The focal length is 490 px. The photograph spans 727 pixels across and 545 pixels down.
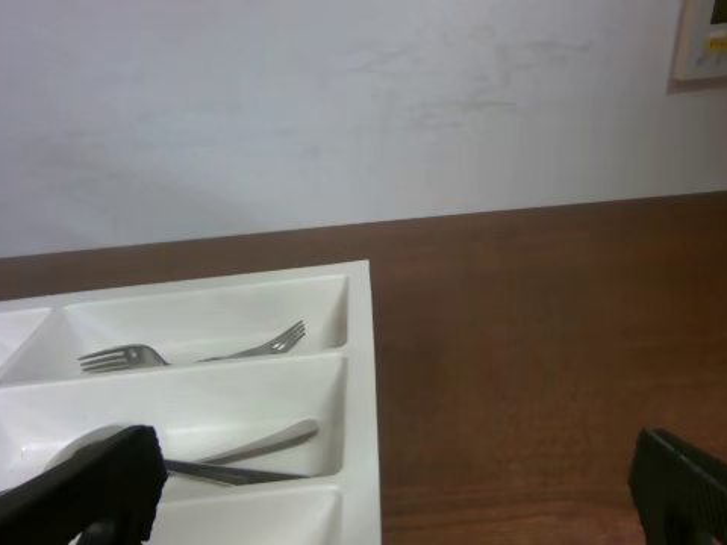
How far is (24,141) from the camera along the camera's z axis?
1.928 ft

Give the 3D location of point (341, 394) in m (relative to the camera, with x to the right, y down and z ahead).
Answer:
(-0.013, 0.078, 0.314)

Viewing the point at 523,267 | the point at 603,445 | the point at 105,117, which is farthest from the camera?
the point at 105,117

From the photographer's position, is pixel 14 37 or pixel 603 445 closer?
pixel 603 445

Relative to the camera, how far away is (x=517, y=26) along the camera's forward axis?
0.509 metres

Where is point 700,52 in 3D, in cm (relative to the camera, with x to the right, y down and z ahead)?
(36.5, -23.8, 50.5)

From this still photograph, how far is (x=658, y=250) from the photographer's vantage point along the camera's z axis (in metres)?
0.483

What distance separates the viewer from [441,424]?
31.9 centimetres

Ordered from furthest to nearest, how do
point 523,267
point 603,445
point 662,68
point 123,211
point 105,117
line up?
1. point 123,211
2. point 105,117
3. point 662,68
4. point 523,267
5. point 603,445

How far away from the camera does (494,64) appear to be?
528 mm

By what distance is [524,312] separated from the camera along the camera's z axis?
1.369 ft

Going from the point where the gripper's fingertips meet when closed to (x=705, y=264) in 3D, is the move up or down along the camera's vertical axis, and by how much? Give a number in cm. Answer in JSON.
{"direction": "up", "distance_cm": 4.2}

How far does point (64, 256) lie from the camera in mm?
639

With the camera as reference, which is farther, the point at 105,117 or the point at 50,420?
the point at 105,117

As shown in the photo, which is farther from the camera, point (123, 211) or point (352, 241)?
point (123, 211)

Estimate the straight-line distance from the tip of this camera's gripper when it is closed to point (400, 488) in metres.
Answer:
0.207

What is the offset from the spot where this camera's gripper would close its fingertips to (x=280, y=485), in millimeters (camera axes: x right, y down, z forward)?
(-44, 66, 140)

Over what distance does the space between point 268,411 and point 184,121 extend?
381mm

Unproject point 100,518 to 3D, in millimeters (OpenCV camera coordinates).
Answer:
(-42, 39, 80)

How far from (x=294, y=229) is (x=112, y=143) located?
0.757ft

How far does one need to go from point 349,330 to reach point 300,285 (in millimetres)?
90

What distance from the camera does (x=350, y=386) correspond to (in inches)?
11.32

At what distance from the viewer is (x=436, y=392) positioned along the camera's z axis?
345 millimetres

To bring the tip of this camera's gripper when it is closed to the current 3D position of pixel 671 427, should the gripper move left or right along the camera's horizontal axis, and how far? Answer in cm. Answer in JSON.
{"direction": "right", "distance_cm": 18.5}

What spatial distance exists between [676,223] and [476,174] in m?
0.232

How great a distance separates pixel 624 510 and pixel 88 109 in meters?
0.630

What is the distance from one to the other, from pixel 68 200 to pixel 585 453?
0.630 meters
